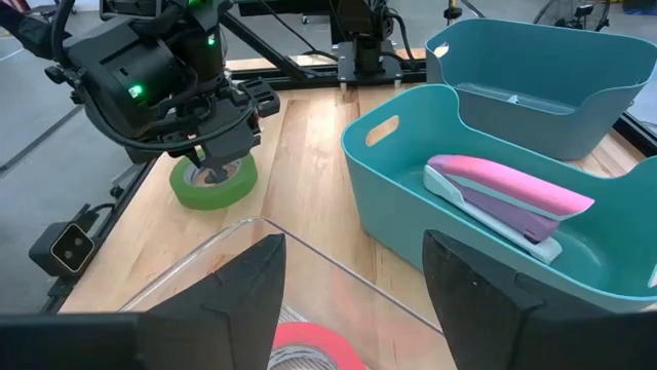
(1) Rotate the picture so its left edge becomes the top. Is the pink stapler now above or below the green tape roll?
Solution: below
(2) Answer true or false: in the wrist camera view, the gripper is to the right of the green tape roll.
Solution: true
